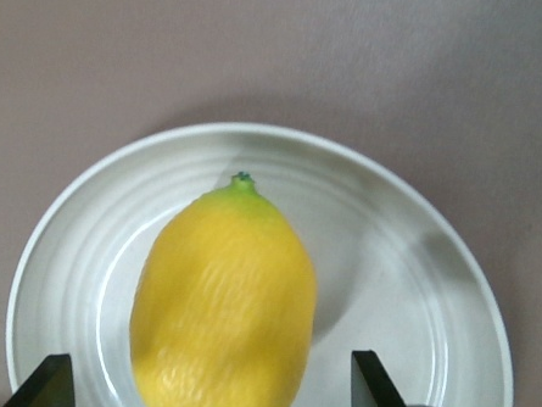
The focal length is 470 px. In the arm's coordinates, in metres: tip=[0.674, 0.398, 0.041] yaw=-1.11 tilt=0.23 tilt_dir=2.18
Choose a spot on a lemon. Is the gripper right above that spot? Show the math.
Lemon: pixel (224, 313)
Going straight down, the gripper lands at: (214, 358)
Error right in the image ≈ 0.010 m
Error up in the image ≈ 0.027 m
Image right, in the arm's axes = (cos(yaw), sin(yaw)) = (cos(-1.11), sin(-1.11)) = (0.445, -0.896)
Image up, in the arm's axes = (-sin(yaw), cos(yaw)) = (0.896, 0.445)
Move = error right * image right + error up * image up = 0.010 * (0.445, -0.896) + 0.027 * (0.896, 0.445) = (0.029, 0.003) m
Target = tip + move = (0.674, 0.398) + (0.029, 0.003) = (0.703, 0.401) m
Length of the move = sqrt(0.029^2 + 0.003^2) = 0.029 m
Lined up (within 0.02 m)? 0.029 >= 0.02, so no
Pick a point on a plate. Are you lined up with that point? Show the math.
Plate: pixel (424, 295)
Going straight down, the gripper lands at: (214, 358)
Error right in the image ≈ 0.073 m
Error up in the image ≈ 0.017 m
Image right, in the arm's axes = (cos(yaw), sin(yaw)) = (cos(-1.11), sin(-1.11)) = (0.445, -0.896)
Image up, in the arm's axes = (-sin(yaw), cos(yaw)) = (0.896, 0.445)
Move = error right * image right + error up * image up = 0.073 * (0.445, -0.896) + 0.017 * (0.896, 0.445) = (0.048, -0.058) m
Target = tip + move = (0.674, 0.398) + (0.048, -0.058) = (0.722, 0.340) m
Length of the move = sqrt(0.048^2 + (-0.058)^2) = 0.075 m
Lined up (within 0.02 m)? 0.075 >= 0.02, so no
